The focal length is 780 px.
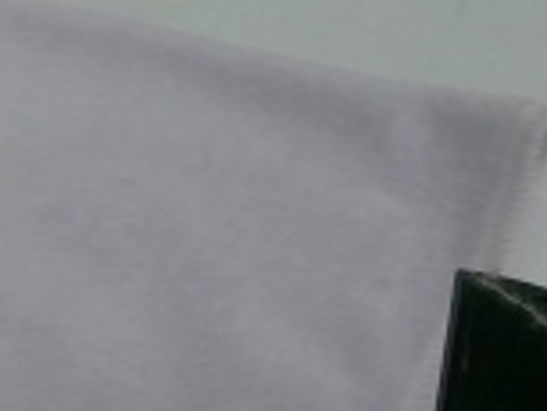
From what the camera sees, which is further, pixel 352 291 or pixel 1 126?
pixel 1 126

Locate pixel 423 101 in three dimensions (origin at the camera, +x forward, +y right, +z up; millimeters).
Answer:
(250, 42, 30)

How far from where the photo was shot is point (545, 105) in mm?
251

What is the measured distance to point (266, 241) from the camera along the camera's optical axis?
0.667 ft

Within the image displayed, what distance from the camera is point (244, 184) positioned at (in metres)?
0.218

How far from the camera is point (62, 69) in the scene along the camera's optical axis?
255mm

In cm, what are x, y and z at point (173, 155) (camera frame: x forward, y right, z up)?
(22.6, -2.9, 1.4)

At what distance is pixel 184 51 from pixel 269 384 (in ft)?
0.435

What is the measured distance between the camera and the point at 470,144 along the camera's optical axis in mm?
236

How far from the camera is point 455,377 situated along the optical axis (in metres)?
0.104

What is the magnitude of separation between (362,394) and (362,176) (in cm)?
7.0

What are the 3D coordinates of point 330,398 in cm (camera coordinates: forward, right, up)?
(17.1, 1.2, -4.2)

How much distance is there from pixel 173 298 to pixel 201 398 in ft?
0.095

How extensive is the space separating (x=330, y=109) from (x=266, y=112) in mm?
19

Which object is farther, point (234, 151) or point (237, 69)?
point (237, 69)

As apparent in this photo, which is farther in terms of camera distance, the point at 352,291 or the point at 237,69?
the point at 237,69

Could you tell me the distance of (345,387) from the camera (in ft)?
0.569

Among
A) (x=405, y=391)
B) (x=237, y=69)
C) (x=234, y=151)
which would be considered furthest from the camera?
(x=237, y=69)

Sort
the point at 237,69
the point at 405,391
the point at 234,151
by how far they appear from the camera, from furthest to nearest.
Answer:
the point at 237,69, the point at 234,151, the point at 405,391

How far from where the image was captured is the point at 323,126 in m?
0.238

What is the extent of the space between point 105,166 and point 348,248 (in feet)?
0.235

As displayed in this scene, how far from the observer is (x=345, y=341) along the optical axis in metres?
0.183

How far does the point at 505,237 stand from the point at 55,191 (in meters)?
0.117
